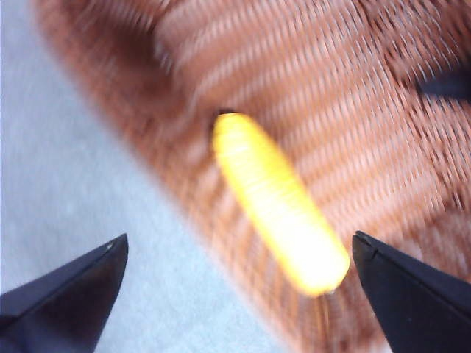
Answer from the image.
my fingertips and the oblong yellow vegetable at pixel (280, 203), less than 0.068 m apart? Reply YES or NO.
NO.
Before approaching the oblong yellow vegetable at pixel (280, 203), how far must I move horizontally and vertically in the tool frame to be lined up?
Right by 0.032 m; down by 0.046 m.
